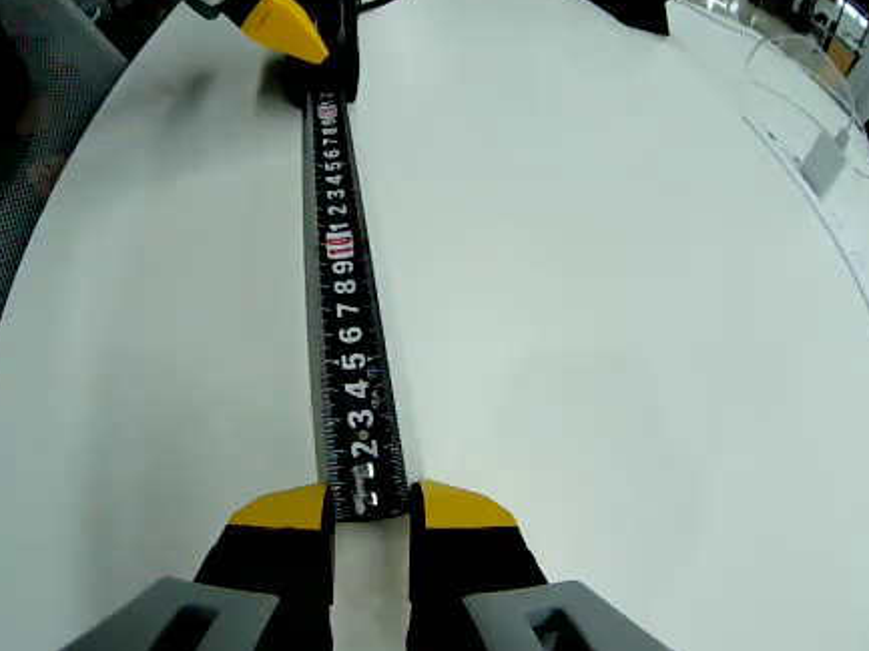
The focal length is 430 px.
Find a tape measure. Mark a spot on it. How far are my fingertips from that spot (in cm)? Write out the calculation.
Where the fingertips would meet: at (386, 468), depth ≈ 12.5 cm
Tape measure: at (366, 477), depth ≈ 11.2 cm
Ahead = object depth − fingertip depth = 11.2 − 12.5 = -1.3 cm
Right of the fingertips ≈ -0.6 cm
Down from the fingertips ≈ -0.3 cm
Straight-line distance = √(ahead² + right² + down²) = √((-1.3)² + (-0.6)² + (-0.3)²) = 1.5 cm
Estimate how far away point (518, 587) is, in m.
0.06
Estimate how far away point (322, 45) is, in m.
0.21
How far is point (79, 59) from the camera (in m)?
0.28
